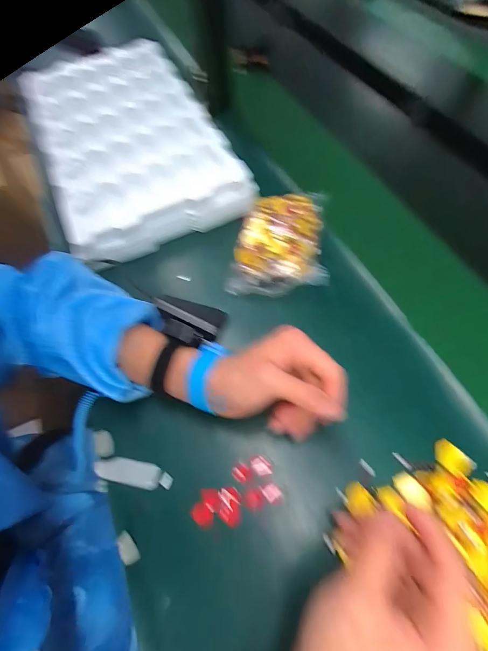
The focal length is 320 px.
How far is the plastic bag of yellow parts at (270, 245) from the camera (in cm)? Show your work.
Opposite edges: (226, 278), (328, 278)
Real size ~ 13.0 cm
Size in pixels = 328 - 226 = 102 px
Distance from the camera = focal length * real size / size in pixels = 320 * 13.0 / 102 = 40.8 cm
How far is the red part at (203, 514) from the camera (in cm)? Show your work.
Opposite edges: (193, 506), (211, 525)
Real size ~ 2.4 cm
Size in pixels = sqrt((211 - 193)**2 + (525 - 506)**2) = 26 px
Distance from the camera = focal length * real size / size in pixels = 320 * 2.4 / 26 = 29.5 cm
